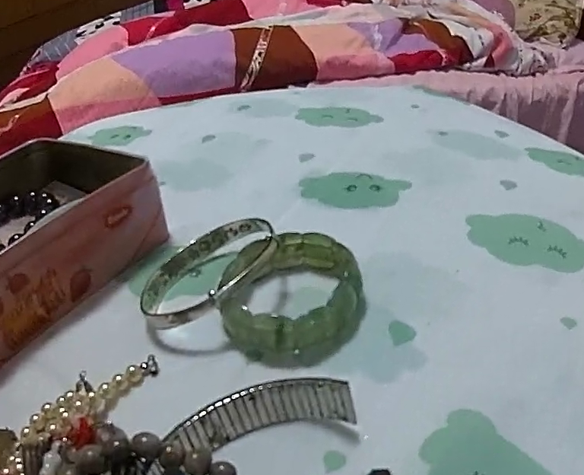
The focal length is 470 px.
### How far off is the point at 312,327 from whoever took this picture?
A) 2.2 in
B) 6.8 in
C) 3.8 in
B)

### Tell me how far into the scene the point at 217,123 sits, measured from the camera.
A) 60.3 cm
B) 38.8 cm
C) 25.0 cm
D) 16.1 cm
B)

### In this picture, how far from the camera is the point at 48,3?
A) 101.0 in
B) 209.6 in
A)

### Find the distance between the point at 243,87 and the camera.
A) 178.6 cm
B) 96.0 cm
B)

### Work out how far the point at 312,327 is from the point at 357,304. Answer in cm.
2.3 cm

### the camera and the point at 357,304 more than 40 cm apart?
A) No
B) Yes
A)

